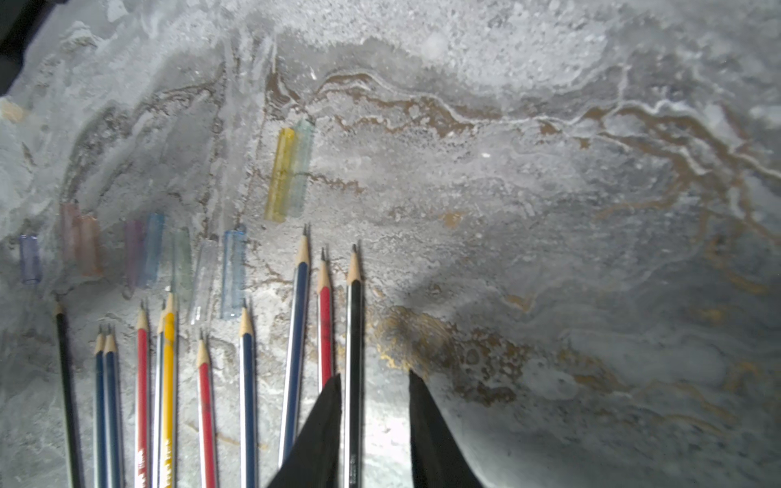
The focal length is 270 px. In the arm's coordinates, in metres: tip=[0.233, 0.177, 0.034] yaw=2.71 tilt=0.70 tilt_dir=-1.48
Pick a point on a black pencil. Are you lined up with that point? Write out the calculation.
Black pencil: at (74, 466)
Where the gripper would land, going straight down: (402, 371)
Error right in the picture ≈ -0.267 m
Error up in the picture ≈ -0.102 m
Picture right, in the arm's axes = (cos(yaw), sin(yaw)) = (cos(2.71), sin(2.71)) = (-0.908, 0.418)
Picture up, in the arm's axes = (-sin(yaw), cos(yaw)) = (-0.418, -0.908)
Move = error right * picture right + error up * picture up = -0.267 * (-0.908, 0.418) + (-0.102) * (-0.418, -0.908) = (0.285, -0.019) m
Target = tip + move = (0.233, 0.177) + (0.285, -0.019) = (0.518, 0.158) m
Distance to move = sqrt(0.285^2 + (-0.019)^2) = 0.286 m
Lined up (within 0.02 m)? 0.286 >= 0.02, so no
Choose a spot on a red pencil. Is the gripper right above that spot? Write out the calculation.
Red pencil: at (323, 285)
Where the gripper would land, going straight down: (402, 371)
Error right in the picture ≈ -0.040 m
Error up in the picture ≈ 0.033 m
Picture right, in the arm's axes = (cos(yaw), sin(yaw)) = (cos(2.71), sin(2.71)) = (-0.908, 0.418)
Picture up, in the arm's axes = (-sin(yaw), cos(yaw)) = (-0.418, -0.908)
Move = error right * picture right + error up * picture up = -0.040 * (-0.908, 0.418) + 0.033 * (-0.418, -0.908) = (0.023, -0.047) m
Target = tip + move = (0.233, 0.177) + (0.023, -0.047) = (0.256, 0.130) m
Distance to move = sqrt(0.023^2 + (-0.047)^2) = 0.052 m
Lined up (within 0.02 m)? 0.052 >= 0.02, so no
